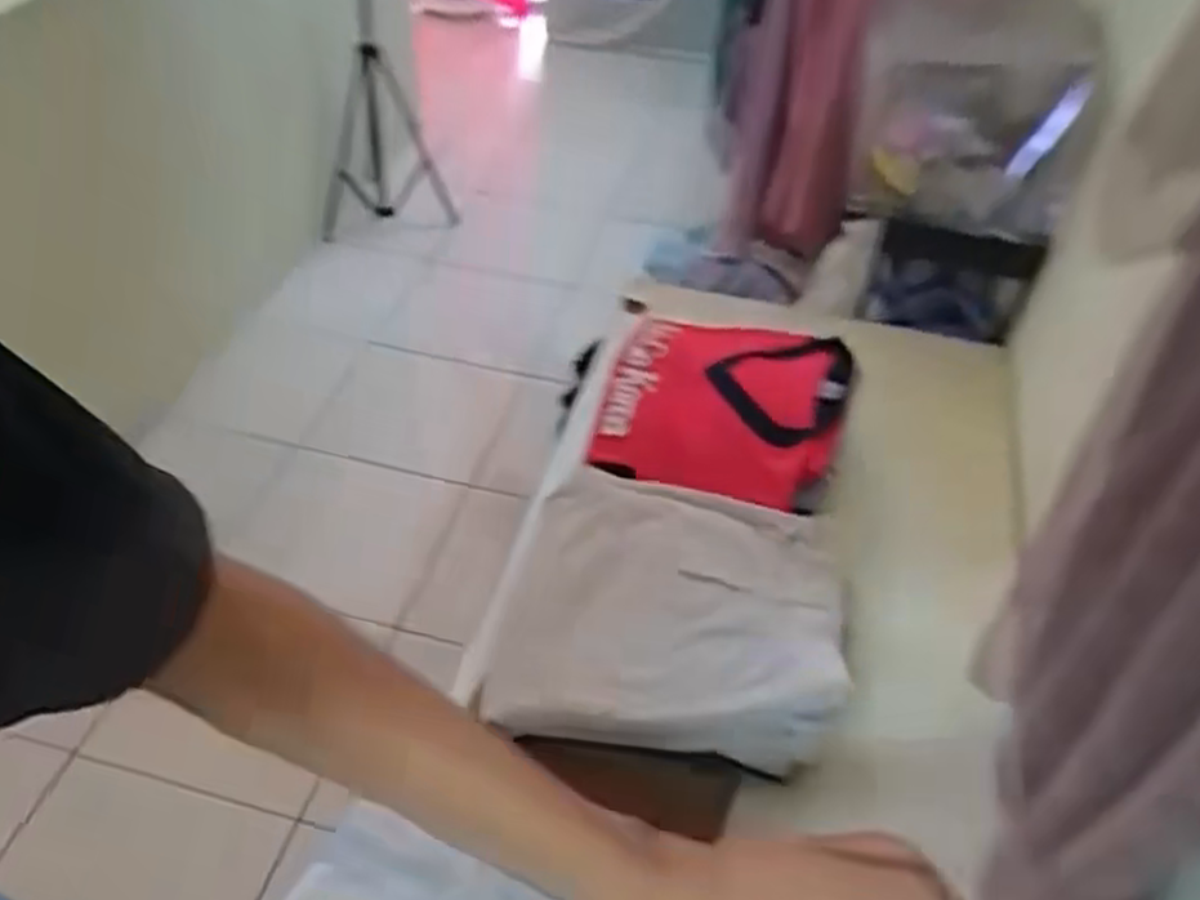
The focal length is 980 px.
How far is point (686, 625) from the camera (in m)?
0.826
